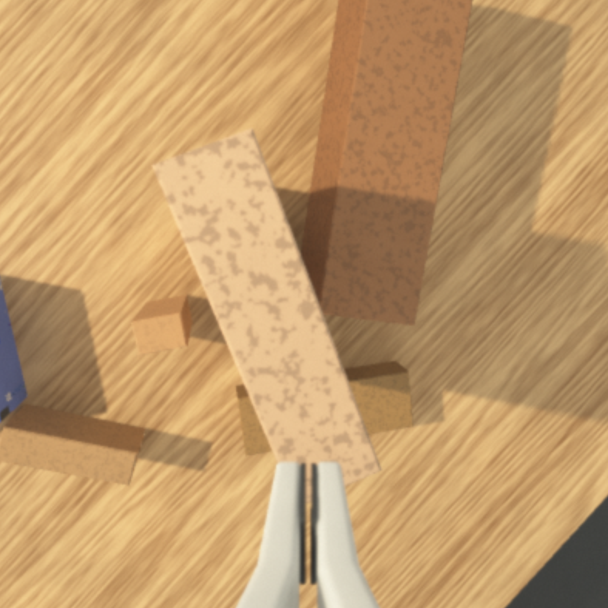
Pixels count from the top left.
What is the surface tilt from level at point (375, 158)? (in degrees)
Approximately 0 degrees
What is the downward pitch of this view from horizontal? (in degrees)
Approximately 78 degrees
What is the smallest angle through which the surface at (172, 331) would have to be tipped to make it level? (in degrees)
Approximately 0 degrees
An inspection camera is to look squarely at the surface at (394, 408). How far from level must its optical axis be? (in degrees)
Approximately 90 degrees
